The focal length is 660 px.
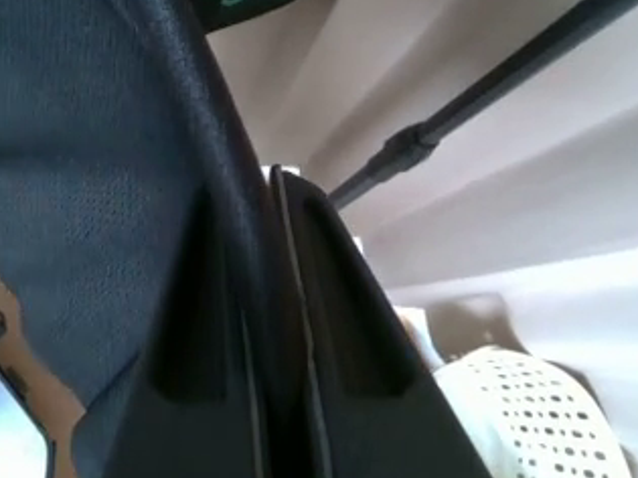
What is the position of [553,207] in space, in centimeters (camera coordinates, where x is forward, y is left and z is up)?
(85.6, -28.1, 3.9)

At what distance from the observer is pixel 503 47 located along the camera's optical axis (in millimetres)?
697

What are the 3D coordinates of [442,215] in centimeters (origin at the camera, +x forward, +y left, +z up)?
(109.0, -19.1, 3.8)

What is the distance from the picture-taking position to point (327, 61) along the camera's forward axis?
960 mm

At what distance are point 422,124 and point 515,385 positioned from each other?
0.775m

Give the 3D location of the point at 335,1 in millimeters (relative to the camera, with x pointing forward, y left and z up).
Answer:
(826, -19, 297)

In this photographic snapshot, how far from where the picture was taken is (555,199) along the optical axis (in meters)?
0.847

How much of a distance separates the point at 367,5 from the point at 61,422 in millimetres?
895

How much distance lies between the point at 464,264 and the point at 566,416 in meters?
0.316

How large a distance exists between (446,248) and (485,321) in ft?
0.533

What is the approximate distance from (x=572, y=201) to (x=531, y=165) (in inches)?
2.83

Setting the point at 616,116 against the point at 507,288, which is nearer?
the point at 616,116

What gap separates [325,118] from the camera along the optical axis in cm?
108.7

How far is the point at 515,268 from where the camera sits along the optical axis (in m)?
0.973

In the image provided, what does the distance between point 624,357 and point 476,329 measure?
0.297 meters

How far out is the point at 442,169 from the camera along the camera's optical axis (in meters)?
1.004

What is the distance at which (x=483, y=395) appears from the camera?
1252 millimetres

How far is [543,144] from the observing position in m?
0.824

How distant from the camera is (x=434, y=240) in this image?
3.695 ft
